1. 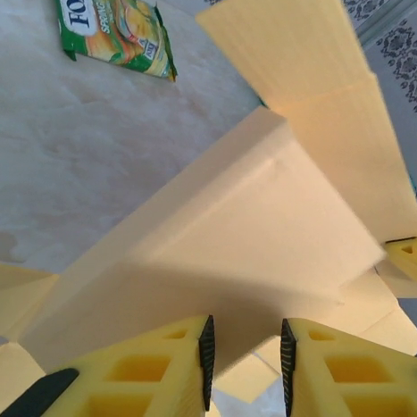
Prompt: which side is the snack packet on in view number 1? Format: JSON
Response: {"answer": "left"}

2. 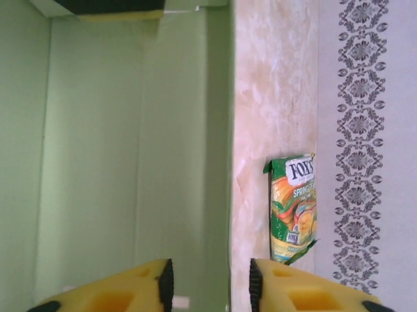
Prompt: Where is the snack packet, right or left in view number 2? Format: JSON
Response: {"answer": "right"}

